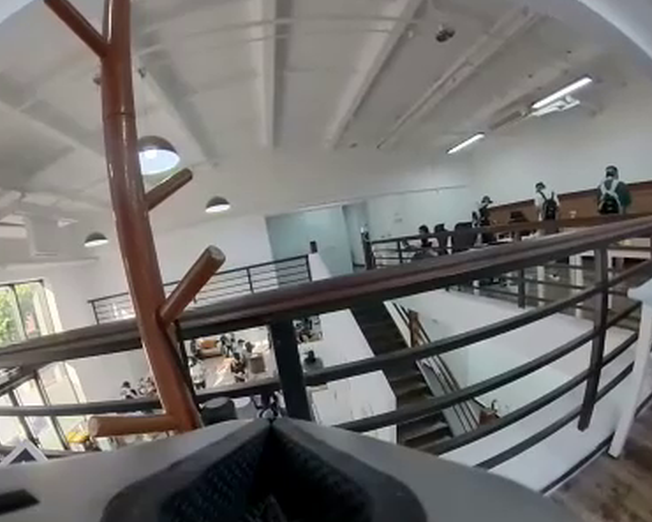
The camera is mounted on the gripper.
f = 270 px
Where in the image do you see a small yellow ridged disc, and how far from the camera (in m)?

I can't tell, because I don't see any small yellow ridged disc.

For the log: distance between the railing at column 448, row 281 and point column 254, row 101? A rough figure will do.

~4.8 m.

